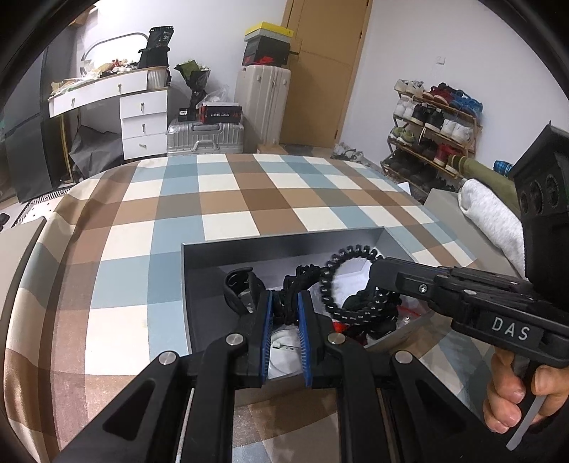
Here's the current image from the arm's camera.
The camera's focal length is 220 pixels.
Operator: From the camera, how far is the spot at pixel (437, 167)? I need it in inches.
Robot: 44.1 in
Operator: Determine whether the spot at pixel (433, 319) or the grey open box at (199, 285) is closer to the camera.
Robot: the grey open box at (199, 285)
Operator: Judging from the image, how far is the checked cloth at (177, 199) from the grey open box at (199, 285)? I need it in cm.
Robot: 19.1 cm
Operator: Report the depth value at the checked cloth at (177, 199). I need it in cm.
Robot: 28.6 cm
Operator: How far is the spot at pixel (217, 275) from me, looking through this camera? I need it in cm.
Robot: 15.5 cm
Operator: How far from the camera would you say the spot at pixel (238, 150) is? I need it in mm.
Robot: 1266 mm
